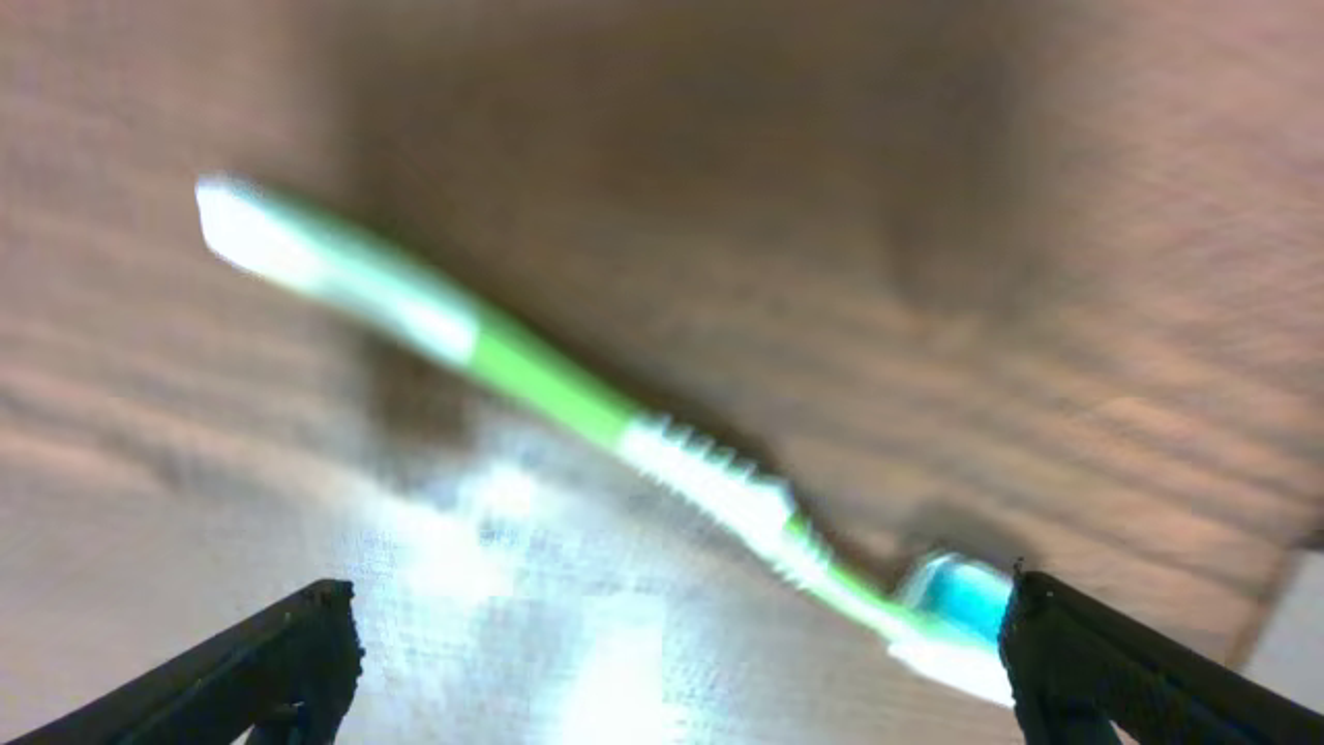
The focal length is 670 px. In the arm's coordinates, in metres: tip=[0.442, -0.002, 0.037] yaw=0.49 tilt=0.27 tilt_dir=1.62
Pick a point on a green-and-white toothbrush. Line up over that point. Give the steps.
Green-and-white toothbrush: at (282, 239)
Going straight down, the gripper lands at: (636, 490)
Error right in the picture ~ -0.061 m
Error up in the picture ~ 0.051 m
Picture right, in the arm's axes = (cos(yaw), sin(yaw)) = (cos(0.49), sin(0.49)) = (0.882, 0.471)
Picture up, in the arm's axes = (-sin(yaw), cos(yaw)) = (-0.471, 0.882)
Move = error right * picture right + error up * picture up = -0.061 * (0.882, 0.471) + 0.051 * (-0.471, 0.882) = (-0.078, 0.016) m
Goal = tip + move = (0.442, -0.002) + (-0.078, 0.016) = (0.364, 0.014) m
Length of the move = sqrt((-0.078)**2 + 0.016**2) = 0.080 m
Lined up to begin with (within 0.02 m)? 0.080 >= 0.02, so no
